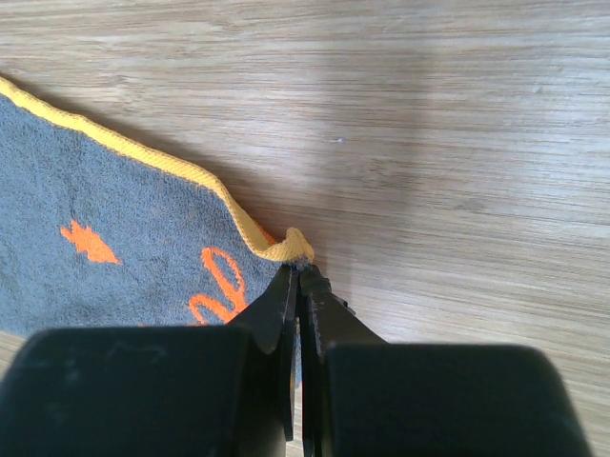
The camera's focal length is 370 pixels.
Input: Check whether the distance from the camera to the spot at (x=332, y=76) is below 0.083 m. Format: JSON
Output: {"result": false}
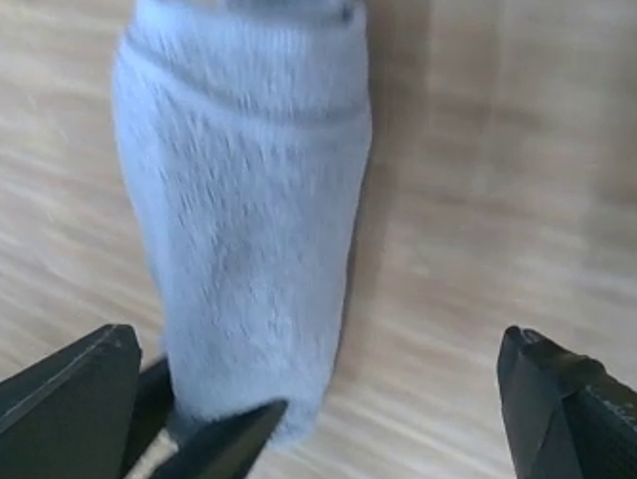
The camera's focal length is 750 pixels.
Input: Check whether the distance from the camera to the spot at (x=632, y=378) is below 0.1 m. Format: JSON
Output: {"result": false}
